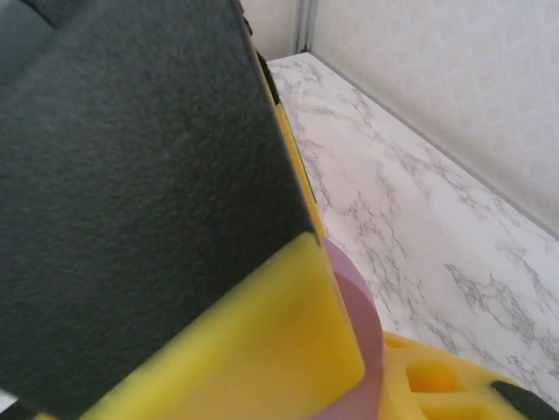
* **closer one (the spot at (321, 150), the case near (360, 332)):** the case near (360, 332)
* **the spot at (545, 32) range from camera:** 16.5 in
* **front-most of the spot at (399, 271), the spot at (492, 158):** the spot at (399, 271)
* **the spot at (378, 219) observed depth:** 18.7 in
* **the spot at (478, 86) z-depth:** 20.3 in
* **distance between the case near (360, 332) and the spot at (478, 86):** 22.4 in
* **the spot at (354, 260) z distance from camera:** 16.9 in
